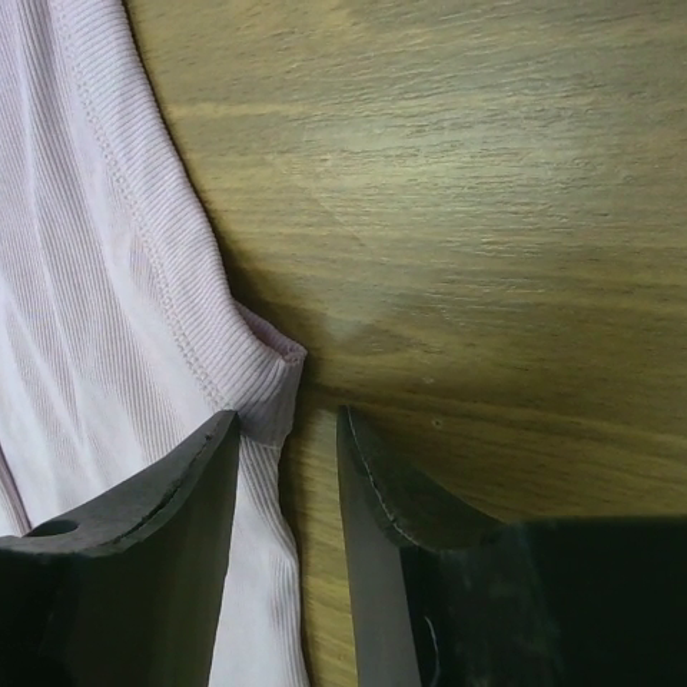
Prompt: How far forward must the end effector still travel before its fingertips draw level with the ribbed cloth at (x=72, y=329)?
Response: Approximately 5.7 cm.

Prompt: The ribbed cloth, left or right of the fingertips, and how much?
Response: About 8.0 cm to the left, I think.

